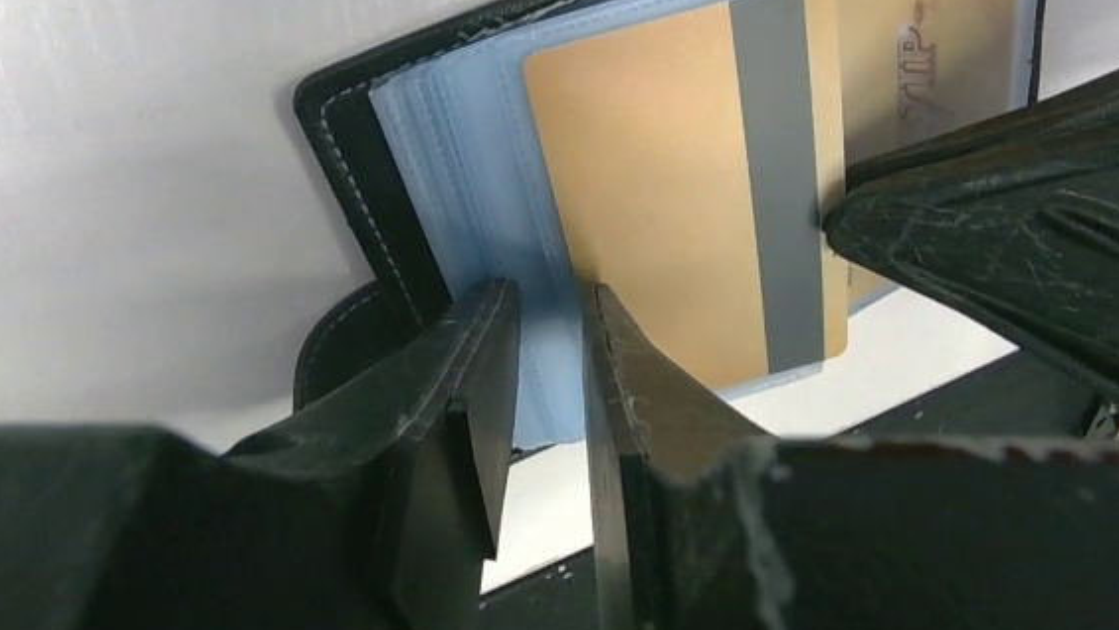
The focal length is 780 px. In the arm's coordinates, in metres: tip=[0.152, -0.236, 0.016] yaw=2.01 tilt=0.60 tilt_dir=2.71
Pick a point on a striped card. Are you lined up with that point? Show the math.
Striped card: pixel (668, 220)
Where the gripper would land if lowered vertically: (543, 289)
Error right in the picture ≈ 0.024 m
Error up in the picture ≈ 0.012 m
Picture right, in the arm's axes = (cos(yaw), sin(yaw)) = (cos(2.01), sin(2.01)) = (-0.425, 0.905)
Picture up, in the arm's axes = (-sin(yaw), cos(yaw)) = (-0.905, -0.425)
Move = error right × picture right + error up × picture up = 0.024 × (-0.425, 0.905) + 0.012 × (-0.905, -0.425) = (-0.021, 0.017) m
Target = tip + move = (0.152, -0.236) + (-0.021, 0.017) = (0.131, -0.219) m
Length of the move = √((-0.021)² + 0.017²) = 0.027 m
Lined up (within 0.02 m)? 0.027 ≥ 0.02, so no
